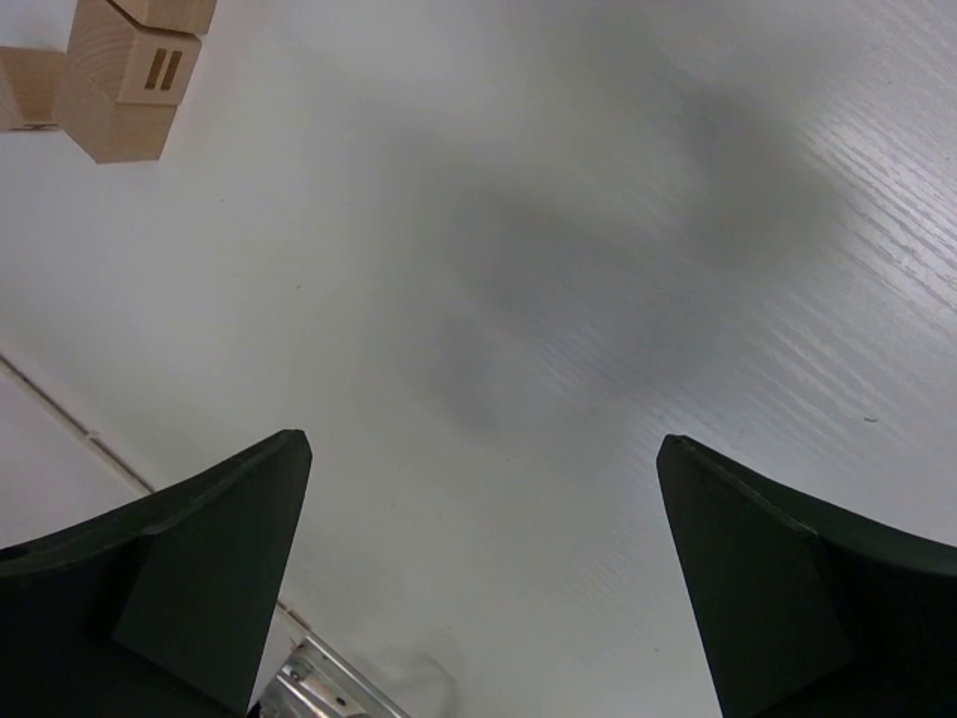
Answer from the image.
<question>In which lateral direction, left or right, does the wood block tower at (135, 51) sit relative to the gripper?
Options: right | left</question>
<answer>left</answer>
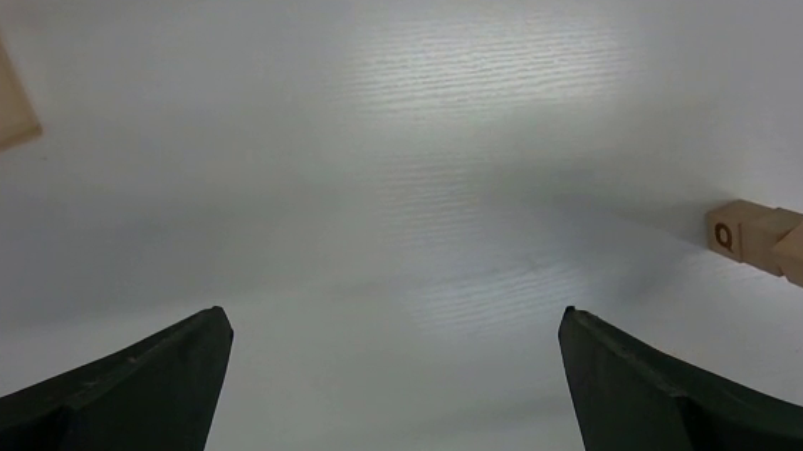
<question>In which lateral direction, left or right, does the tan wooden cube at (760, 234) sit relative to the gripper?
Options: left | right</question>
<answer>right</answer>
